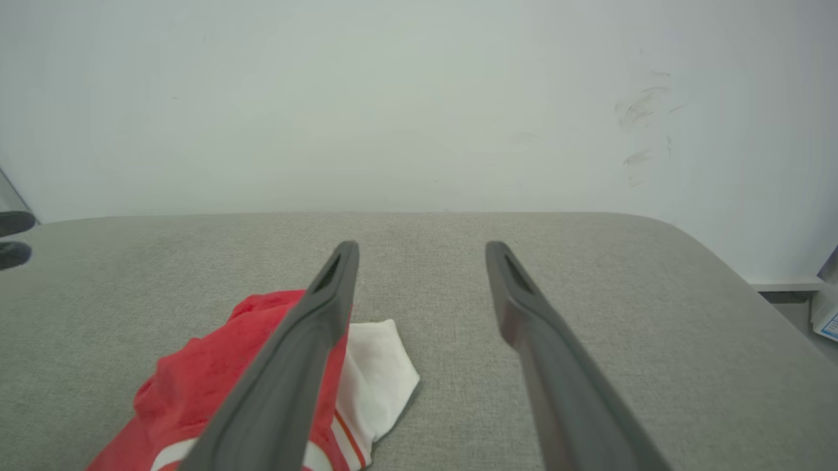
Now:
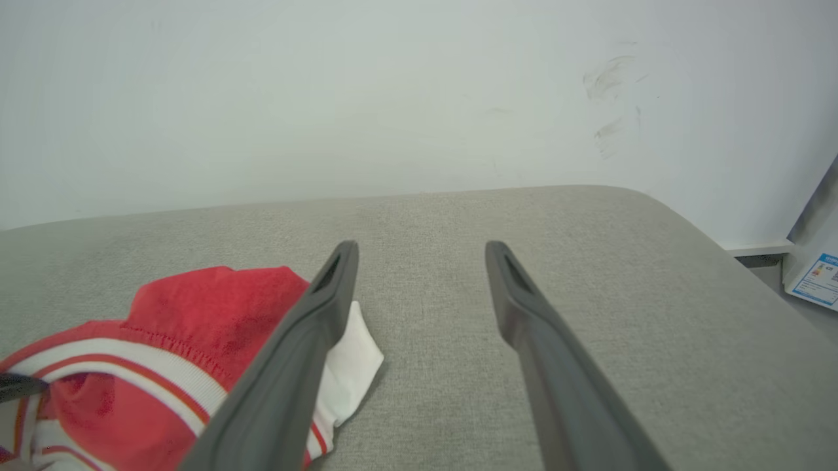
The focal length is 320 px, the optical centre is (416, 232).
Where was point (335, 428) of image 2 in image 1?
[373, 443]
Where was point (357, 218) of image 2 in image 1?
[389, 235]
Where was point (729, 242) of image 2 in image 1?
[754, 276]
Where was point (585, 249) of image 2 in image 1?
[614, 281]
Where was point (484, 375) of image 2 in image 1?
[514, 402]
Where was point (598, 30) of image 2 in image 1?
[632, 61]
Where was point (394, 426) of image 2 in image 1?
[428, 445]
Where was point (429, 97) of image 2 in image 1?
[461, 118]
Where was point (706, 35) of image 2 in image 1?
[740, 70]
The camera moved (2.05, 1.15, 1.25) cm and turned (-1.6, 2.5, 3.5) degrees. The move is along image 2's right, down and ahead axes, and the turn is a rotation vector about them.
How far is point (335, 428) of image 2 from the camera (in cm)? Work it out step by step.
Match in image 1: (373, 443)
Lens distortion: small
Without the rotation = (373, 443) rotated by (1.6, -2.5, -3.5) degrees = (372, 434)
Parallax in x = 372 − 335 = 37 px
Pixels from centre = 372 − 416 = -44 px
Depth = (focal length × move right − pixels from centre × move ahead) ÷ parallax = (320 × 2.05 − (-44) × 1.25) ÷ 37 = (656 − (-55)) ÷ 37 = 711 ÷ 37 = 19.2 cm
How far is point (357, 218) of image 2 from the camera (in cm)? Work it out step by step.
Match in image 1: (389, 235)
Lens distortion: small
Without the rotation = (389, 235) rotated by (1.6, -2.5, -3.5) degrees = (375, 228)
Parallax in x = 375 − 357 = 18 px
Pixels from centre = 375 − 416 = -41 px
Depth = (focal length × move right − pixels from centre × move ahead) ÷ parallax = (320 × 2.05 − (-41) × 1.25) ÷ 18 = (656 − (-51.25)) ÷ 18 = 707.25 ÷ 18 = 39.3 cm
